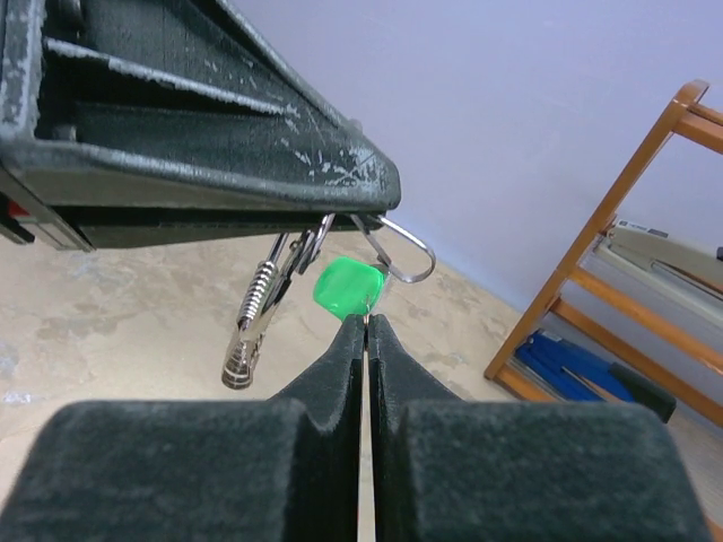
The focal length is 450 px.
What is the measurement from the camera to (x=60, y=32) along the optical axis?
0.281ft

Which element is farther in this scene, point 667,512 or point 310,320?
point 310,320

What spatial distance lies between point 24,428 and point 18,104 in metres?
0.33

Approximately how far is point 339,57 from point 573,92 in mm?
316

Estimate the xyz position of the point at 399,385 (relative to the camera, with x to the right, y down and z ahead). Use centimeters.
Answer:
(0.6, 2.1, 8.6)

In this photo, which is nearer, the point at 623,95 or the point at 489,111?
the point at 623,95

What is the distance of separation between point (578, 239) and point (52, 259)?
48.4 centimetres

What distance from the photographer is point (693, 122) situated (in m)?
0.28

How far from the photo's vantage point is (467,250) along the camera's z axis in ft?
2.05

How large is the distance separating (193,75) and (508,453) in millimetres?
103

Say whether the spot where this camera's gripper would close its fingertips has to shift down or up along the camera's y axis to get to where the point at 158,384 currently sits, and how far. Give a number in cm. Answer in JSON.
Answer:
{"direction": "down", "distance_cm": 7.3}

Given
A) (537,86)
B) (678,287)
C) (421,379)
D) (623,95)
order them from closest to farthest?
(421,379), (678,287), (623,95), (537,86)

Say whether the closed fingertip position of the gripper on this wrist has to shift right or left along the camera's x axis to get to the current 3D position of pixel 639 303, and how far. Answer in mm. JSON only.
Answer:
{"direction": "right", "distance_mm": 227}

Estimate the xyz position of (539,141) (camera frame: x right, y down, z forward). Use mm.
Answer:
(200, -159, 519)

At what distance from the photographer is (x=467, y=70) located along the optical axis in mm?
532

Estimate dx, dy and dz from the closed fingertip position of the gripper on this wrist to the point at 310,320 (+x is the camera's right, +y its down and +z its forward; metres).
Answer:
(-0.060, 0.029, 0.315)

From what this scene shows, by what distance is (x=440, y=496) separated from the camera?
3.0 cm

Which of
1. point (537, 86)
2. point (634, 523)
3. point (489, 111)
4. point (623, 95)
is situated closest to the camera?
point (634, 523)

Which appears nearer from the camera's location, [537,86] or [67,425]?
[67,425]

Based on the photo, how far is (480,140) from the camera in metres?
0.56

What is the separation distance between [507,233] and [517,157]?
0.10m

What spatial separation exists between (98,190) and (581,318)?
22.52 inches

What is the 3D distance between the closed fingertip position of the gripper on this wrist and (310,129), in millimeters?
68

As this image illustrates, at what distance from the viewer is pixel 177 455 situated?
0.105ft

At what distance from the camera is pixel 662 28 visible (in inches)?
16.47

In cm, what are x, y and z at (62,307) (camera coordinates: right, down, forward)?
(-27.4, 2.7, 39.2)

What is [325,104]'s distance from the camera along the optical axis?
110mm
